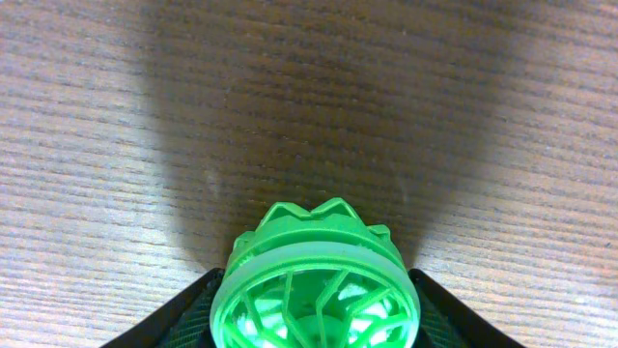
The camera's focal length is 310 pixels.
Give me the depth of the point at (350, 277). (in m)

0.070

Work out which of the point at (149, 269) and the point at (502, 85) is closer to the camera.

point at (502, 85)

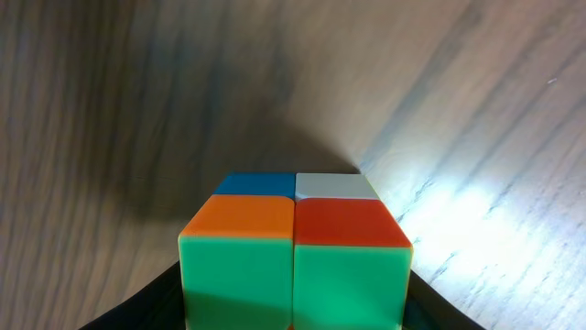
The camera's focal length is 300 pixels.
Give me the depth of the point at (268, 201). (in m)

0.082

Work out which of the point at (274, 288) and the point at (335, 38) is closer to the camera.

point at (274, 288)

